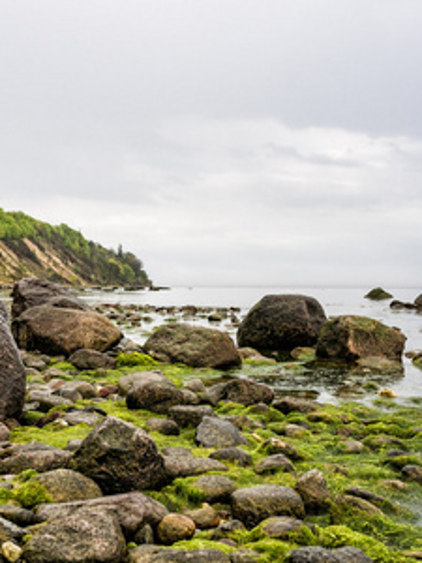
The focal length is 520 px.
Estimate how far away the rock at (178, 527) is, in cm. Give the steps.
Endpoints: (155, 528), (196, 528)
True size ≈ 35.4 cm
Size in pixels = 196 − 155 = 41 px
Depth = focal length × true size ÷ size in pixels = 520 × 35.4 ÷ 41 = 449.0 cm
